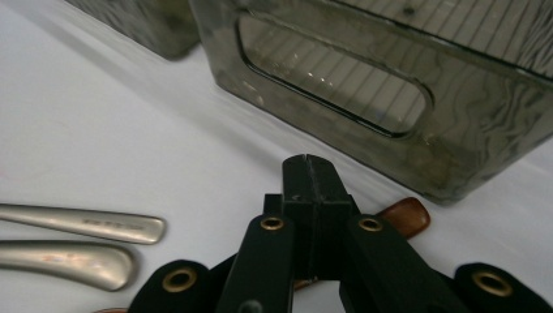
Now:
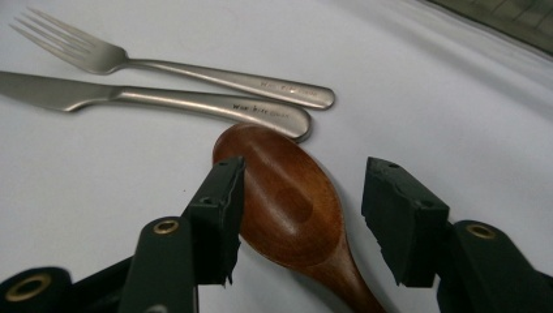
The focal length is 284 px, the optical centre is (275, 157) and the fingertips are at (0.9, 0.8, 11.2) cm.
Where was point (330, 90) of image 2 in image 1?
[162, 219]
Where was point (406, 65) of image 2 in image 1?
[239, 180]
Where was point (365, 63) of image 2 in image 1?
[200, 181]
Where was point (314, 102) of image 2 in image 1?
[145, 235]
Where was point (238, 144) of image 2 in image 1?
out of view
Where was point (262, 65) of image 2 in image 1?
[95, 194]
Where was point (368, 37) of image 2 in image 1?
[205, 149]
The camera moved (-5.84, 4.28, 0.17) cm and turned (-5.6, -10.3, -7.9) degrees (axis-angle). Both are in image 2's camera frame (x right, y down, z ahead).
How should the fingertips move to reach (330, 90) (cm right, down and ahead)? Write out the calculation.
In image 1: (162, 219)
Lens distortion: small
Without the rotation = (162, 219) rotated by (5.6, 10.3, 7.9) degrees = (214, 176)
Disparity in x = 214 − 330 = -116 px
Pixels from centre = 214 − 275 = -61 px
Depth = (focal length × move right − pixels from centre × move ahead) / disparity = (284 × (-5.84) − (-61) × 0.17) / (-116) = (-1658.56 − (-10.37)) / (-116) = -1648.19 / (-116) = 14.2 cm
Right of the camera = (x − centre x) × depth / focal length = (330 − 275) × 14.2 / 284 = 2.8 cm
Down from the camera = (y − centre y) × depth / focal length = (90 − 157) × 14.2 / 284 = -3.4 cm
Offset = (right, down, depth) − fingertips = (2.8, -3.4, 14.2) − (0.9, 0.8, 11.2) = (1.9, -4.2, 3.0) cm
Would the fingertips close on that exact spot? no
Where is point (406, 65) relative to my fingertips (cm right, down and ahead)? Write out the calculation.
In image 1: (239, 180)
Lens distortion: small
Without the rotation = (239, 180) rotated by (5.6, 10.3, 7.9) degrees = (289, 151)
Disparity in x = 289 − 406 = -117 px
Pixels from centre = 289 − 275 = 14 px
Depth = (focal length × move right − pixels from centre × move ahead) / disparity = (284 × (-5.84) − 14 × 0.17) / (-117) = (-1658.56 − 2.38) / (-117) = -1660.94 / (-117) = 14.2 cm
Right of the camera = (x − centre x) × depth / focal length = (406 − 275) × 14.2 / 284 = 6.5 cm
Down from the camera = (y − centre y) × depth / focal length = (65 − 157) × 14.2 / 284 = -4.6 cm
Offset = (right, down, depth) − fingertips = (6.5, -4.6, 14.2) − (0.9, 0.8, 11.2) = (5.6, -5.4, 3.0) cm
Would the fingertips close on that exact spot? no
